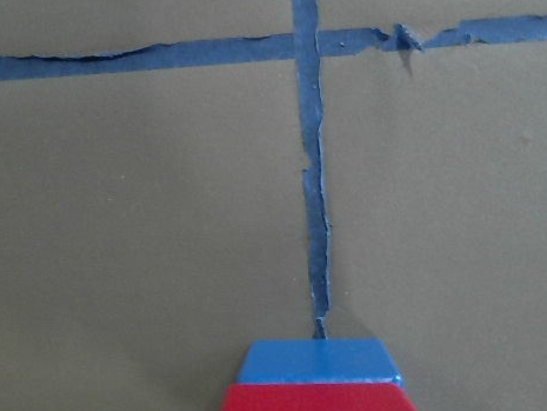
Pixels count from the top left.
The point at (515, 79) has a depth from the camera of 211 mm.
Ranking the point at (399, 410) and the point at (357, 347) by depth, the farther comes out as the point at (357, 347).
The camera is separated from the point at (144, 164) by 216 mm.
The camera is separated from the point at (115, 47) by 217 mm.
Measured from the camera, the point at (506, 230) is 211 mm away.
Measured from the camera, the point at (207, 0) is 216 mm away.
